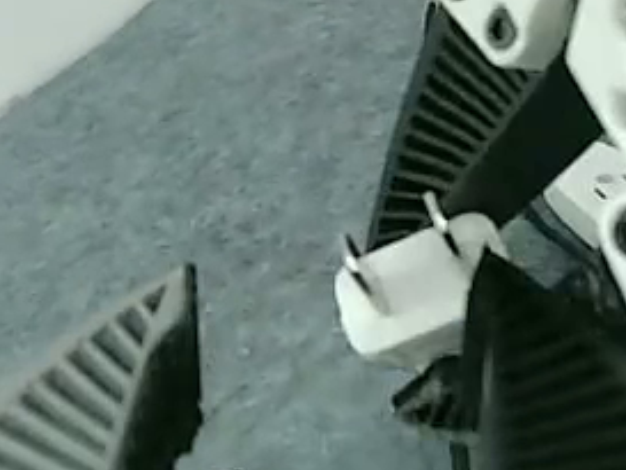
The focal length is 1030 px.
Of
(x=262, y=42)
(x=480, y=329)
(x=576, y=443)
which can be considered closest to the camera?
(x=576, y=443)

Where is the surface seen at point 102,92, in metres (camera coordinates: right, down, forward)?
(-0.111, -0.075, 0.539)

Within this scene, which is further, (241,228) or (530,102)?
(241,228)

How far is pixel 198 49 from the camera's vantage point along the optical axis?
1.782 ft

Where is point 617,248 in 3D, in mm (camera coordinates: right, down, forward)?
(33, 1, 112)

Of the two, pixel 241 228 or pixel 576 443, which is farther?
pixel 241 228

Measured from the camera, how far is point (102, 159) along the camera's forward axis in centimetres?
49.9

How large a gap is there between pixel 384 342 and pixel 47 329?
0.302 m

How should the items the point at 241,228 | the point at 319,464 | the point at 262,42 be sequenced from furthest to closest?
the point at 262,42, the point at 241,228, the point at 319,464

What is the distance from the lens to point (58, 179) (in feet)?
1.628

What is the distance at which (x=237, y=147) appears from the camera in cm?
47.6

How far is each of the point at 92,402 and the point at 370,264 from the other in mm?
63

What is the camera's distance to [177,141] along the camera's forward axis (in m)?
0.492

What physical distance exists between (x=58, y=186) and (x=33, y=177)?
0.020 meters

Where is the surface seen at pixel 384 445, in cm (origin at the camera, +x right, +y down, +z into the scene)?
(2.3, 6.8, 34.6)

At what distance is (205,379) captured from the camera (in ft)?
1.266

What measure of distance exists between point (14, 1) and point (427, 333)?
1.454 feet

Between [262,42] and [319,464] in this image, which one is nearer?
[319,464]

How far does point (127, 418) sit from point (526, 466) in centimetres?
3.6

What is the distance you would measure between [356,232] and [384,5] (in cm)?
16.1

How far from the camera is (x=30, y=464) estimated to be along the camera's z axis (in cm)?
9.2

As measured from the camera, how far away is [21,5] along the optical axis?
53.8 centimetres

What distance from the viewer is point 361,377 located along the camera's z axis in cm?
36.7
